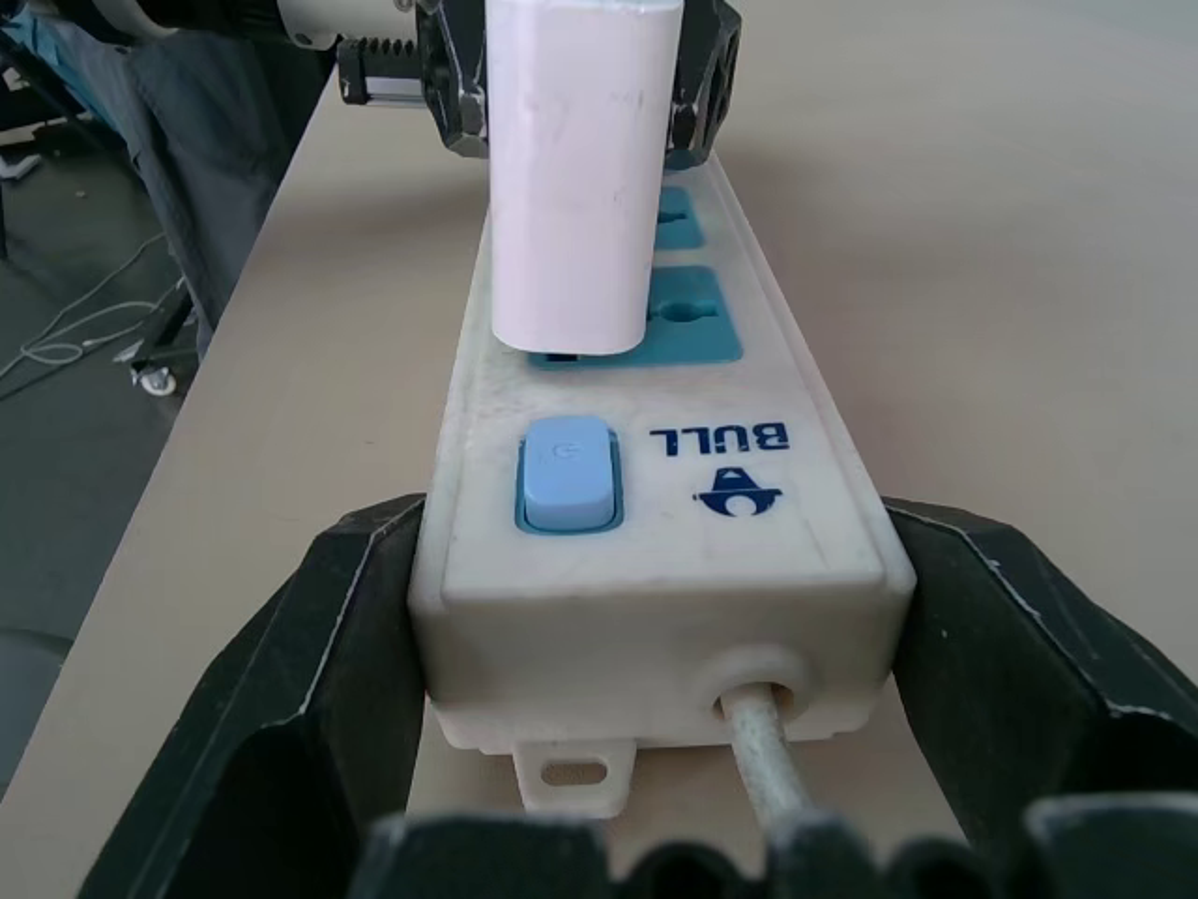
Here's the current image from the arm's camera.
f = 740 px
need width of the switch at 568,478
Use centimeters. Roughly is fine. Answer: ~1 cm
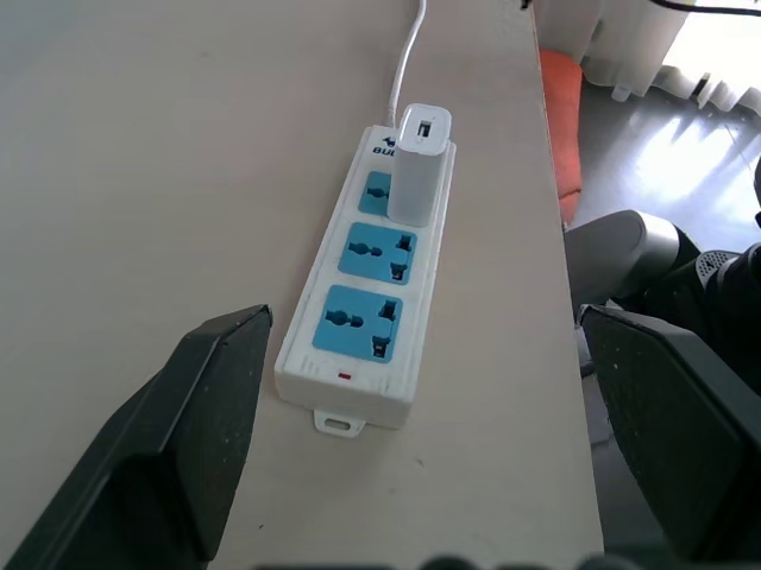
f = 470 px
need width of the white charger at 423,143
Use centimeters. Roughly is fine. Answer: ~2 cm
